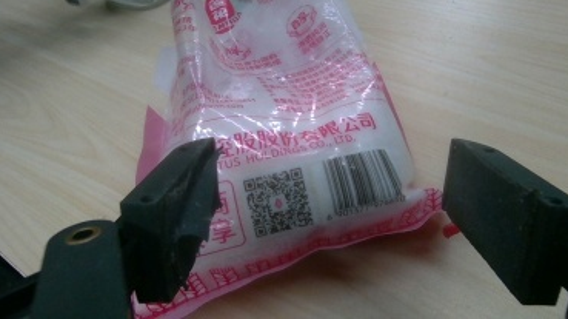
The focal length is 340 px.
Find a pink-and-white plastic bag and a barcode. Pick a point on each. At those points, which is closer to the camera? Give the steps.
Pink-and-white plastic bag: at (276, 83), depth ≈ 15.8 cm
Barcode: at (362, 176), depth ≈ 12.3 cm
Compare the depths: 12.3 < 15.8
Closer: barcode
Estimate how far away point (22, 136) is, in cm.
21.8
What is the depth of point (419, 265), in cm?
14.6
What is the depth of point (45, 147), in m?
0.210
